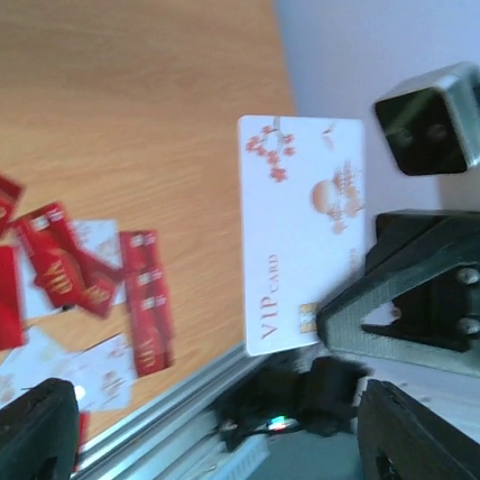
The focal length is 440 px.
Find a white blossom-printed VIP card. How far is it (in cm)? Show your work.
Pixel: (300, 163)
Edge pixels: (300, 117), (306, 345)
Apparent span = sqrt((306 - 300)^2 + (345 - 117)^2) = 228 px
Physical span: about 8.5 cm
Depth = focal length * physical span / apparent span = 440 * 8.5 / 228 = 16.4 cm
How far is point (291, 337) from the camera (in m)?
0.166
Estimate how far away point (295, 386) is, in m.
0.547
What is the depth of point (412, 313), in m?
0.199
